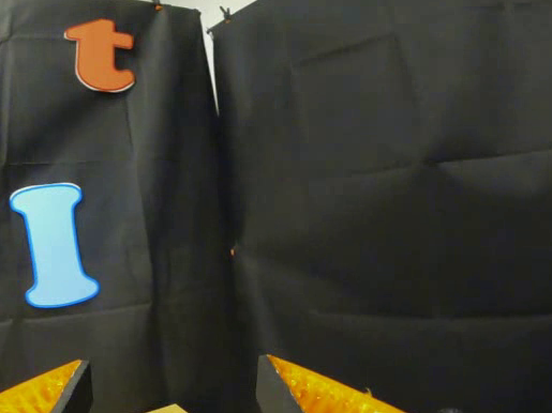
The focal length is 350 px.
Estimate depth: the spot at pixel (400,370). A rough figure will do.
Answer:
Its depth is about 69 centimeters.
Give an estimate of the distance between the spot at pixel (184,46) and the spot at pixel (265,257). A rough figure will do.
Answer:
Roughly 82 centimeters in a straight line.
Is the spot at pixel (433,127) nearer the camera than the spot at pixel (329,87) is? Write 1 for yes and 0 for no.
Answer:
1
